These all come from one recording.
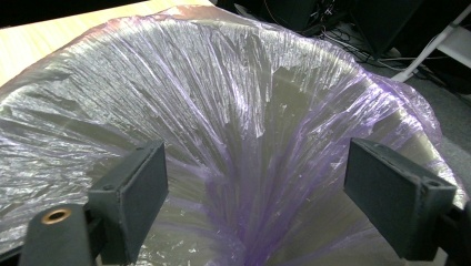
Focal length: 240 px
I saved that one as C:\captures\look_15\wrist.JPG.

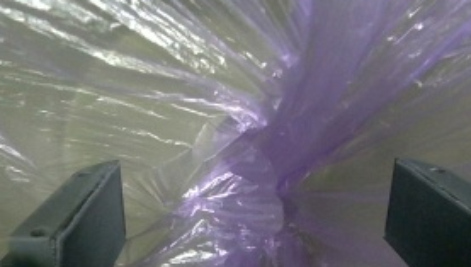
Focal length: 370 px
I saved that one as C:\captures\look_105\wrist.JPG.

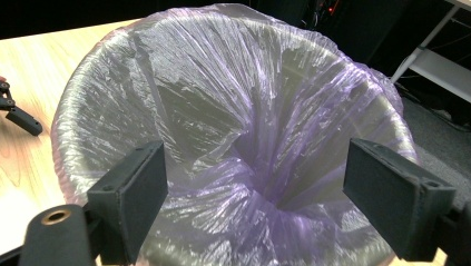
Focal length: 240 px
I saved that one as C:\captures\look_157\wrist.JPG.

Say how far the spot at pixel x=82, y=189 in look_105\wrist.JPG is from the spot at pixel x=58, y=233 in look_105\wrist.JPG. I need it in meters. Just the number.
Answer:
0.018
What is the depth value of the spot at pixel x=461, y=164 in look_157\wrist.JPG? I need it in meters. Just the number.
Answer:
1.473
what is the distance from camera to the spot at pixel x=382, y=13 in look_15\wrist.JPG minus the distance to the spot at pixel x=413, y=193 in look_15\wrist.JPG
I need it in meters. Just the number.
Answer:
1.411
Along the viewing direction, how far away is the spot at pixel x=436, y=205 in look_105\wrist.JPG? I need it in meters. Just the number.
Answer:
0.081
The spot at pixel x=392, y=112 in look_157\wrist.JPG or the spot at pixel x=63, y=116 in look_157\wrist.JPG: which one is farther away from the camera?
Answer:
spot at pixel x=392, y=112 in look_157\wrist.JPG
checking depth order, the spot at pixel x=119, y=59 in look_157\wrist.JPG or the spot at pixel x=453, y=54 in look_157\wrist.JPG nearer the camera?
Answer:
spot at pixel x=119, y=59 in look_157\wrist.JPG
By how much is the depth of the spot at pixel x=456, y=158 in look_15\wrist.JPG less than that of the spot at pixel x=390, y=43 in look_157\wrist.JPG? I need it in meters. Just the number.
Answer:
0.270
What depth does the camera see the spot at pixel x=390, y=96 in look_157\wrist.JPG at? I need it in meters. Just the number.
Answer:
0.190
